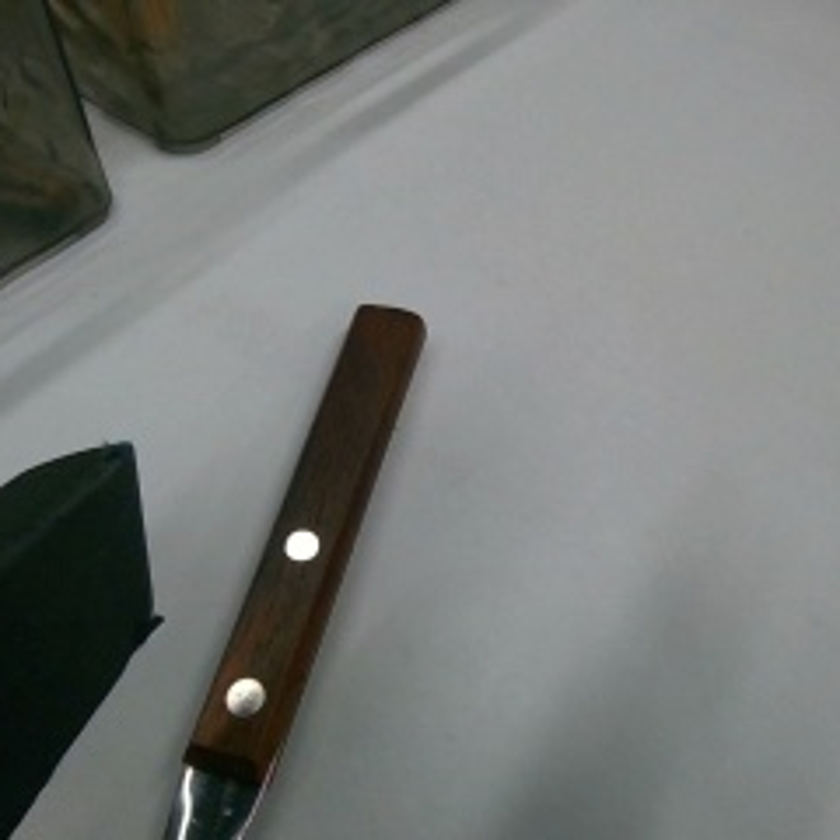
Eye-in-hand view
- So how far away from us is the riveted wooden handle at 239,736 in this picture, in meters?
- 0.115 m
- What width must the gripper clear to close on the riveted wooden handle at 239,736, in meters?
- 0.014 m
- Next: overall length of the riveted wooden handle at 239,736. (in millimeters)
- 95 mm
